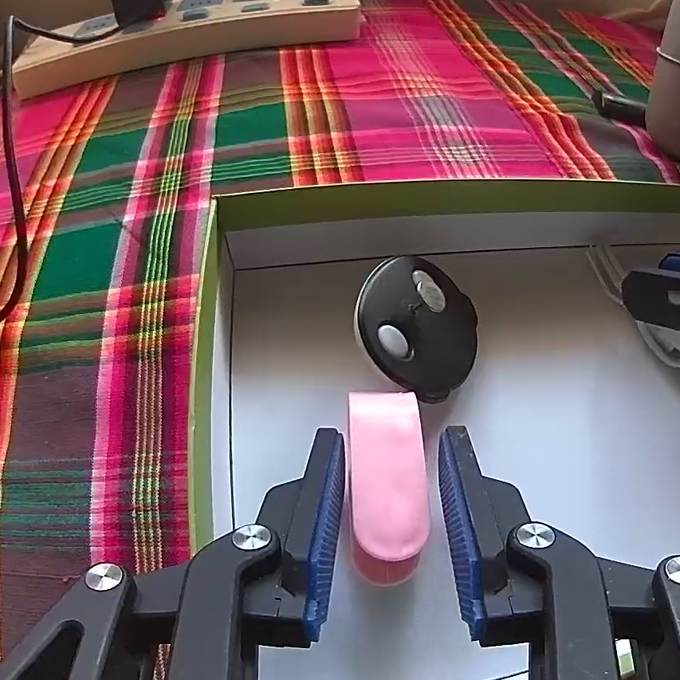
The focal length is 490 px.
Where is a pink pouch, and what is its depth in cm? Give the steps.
Pixel: (387, 477)
Edges: (348, 490), (429, 487)
Span in the image = √((429 − 348)² + (490 − 487)²) = 81 px
Real span ≈ 1.8 cm
Distance from the camera = focal length × real span ÷ span in the image = 490 × 1.8 ÷ 81 = 10.9 cm
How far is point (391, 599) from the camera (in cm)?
11.2
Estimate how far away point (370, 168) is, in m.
0.21
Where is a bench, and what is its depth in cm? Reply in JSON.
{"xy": [262, 127], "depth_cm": 22.6}
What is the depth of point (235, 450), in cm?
13.2
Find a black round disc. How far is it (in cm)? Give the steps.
Pixel: (415, 326)
Edges: (368, 277), (467, 377)
Span in the image = √((467 − 368)² + (377 − 277)²) = 141 px
Real span ≈ 4.1 cm
Distance from the camera = focal length × real span ÷ span in the image = 490 × 4.1 ÷ 141 = 14.2 cm
